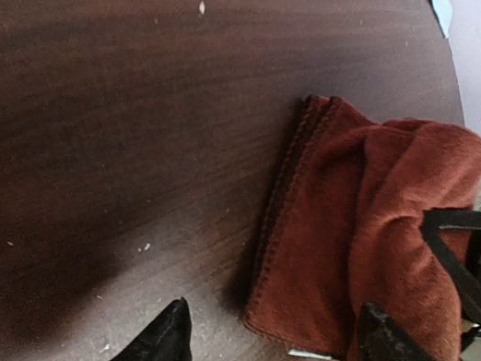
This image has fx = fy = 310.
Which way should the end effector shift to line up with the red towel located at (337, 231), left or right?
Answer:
right
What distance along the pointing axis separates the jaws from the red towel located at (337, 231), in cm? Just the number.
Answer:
5.9
